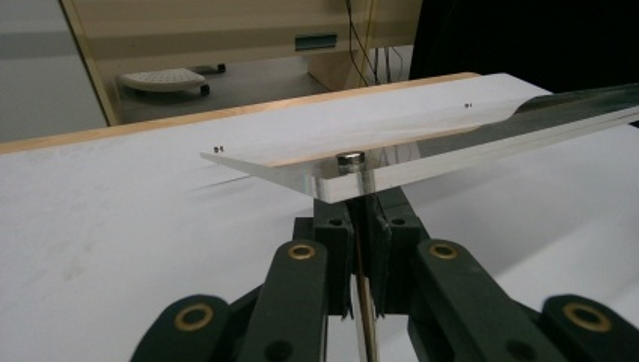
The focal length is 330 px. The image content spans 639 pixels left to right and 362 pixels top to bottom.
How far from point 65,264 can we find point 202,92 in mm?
1700

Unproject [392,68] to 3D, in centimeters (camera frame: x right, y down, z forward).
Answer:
(40.4, -62.6, 181.6)

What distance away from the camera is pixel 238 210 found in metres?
0.28

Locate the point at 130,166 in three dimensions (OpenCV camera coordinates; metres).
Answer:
(-0.185, -0.014, 0.318)

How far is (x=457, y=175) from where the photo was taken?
34.3cm

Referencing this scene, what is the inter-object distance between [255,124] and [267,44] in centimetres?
109.7

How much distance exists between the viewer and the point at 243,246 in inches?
9.89

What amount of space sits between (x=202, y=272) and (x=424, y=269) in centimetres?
19.9

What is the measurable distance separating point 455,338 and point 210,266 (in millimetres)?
210

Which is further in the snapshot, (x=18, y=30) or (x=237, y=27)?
(x=237, y=27)

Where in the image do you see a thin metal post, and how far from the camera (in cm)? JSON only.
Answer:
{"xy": [366, 309], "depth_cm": 9.2}

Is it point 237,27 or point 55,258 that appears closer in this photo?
point 55,258

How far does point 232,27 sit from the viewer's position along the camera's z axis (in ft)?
4.12

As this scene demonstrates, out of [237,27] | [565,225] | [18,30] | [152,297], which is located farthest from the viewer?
[237,27]

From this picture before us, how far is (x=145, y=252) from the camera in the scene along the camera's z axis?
24.0cm

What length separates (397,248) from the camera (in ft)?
0.25

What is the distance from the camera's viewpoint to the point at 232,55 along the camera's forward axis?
1318 mm

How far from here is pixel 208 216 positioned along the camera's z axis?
0.27m
